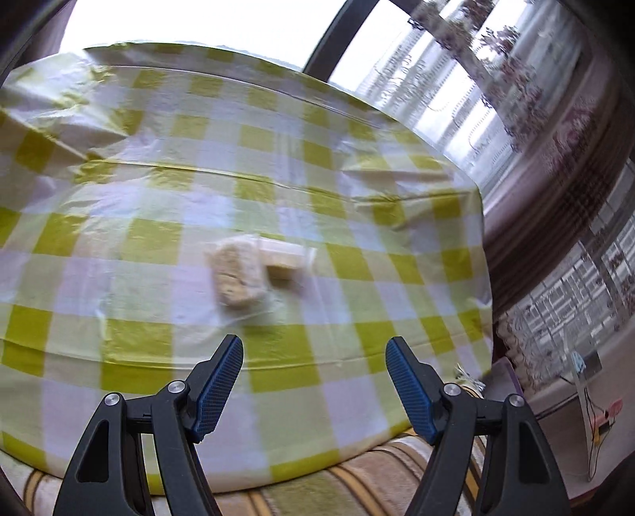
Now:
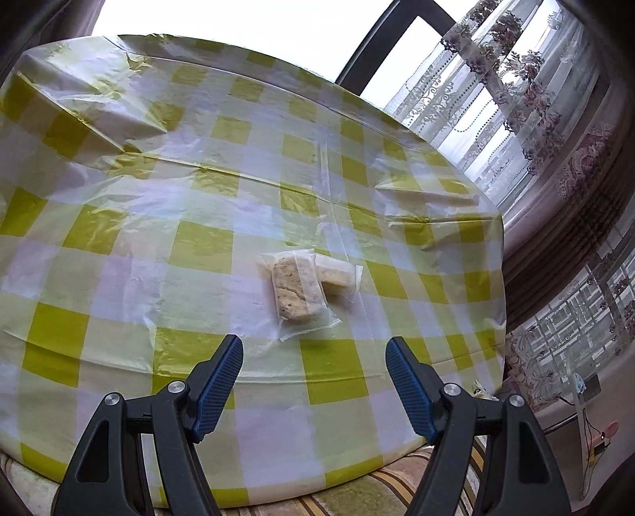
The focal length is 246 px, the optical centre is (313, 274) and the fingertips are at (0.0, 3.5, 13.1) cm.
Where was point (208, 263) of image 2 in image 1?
[156, 256]
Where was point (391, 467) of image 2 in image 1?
[351, 463]
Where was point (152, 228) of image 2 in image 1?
[108, 228]
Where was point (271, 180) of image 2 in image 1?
[228, 171]
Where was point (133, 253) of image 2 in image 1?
[91, 253]
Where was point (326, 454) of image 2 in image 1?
[272, 446]
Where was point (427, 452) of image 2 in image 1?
[394, 446]
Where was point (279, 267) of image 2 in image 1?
[220, 254]
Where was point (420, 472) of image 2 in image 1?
[382, 469]
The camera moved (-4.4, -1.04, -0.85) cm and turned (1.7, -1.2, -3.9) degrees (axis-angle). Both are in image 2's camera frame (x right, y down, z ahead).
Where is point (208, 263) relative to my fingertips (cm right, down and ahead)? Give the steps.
Match in image 1: (156, 256)
Lens distortion: too large to triangulate
Estimated depth ~ 19.9 cm
Right of the camera ~ -9.0 cm
Down from the camera ~ -0.9 cm
Offset = (right, down, depth) - fingertips = (-9.0, -0.9, 19.9) - (0.0, 3.5, 13.1) = (-9.0, -4.4, 6.8) cm
Is that point where the fingertips would close? no
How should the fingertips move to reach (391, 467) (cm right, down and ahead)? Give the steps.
Match in image 1: (351, 463)
Lens distortion: too large to triangulate
Estimated depth ~ 15.3 cm
Right of the camera ~ 6.7 cm
Down from the camera ~ 16.5 cm
Offset = (right, down, depth) - fingertips = (6.7, 16.5, 15.3) - (0.0, 3.5, 13.1) = (6.7, 13.0, 2.2) cm
Is that point where the fingertips would close? no
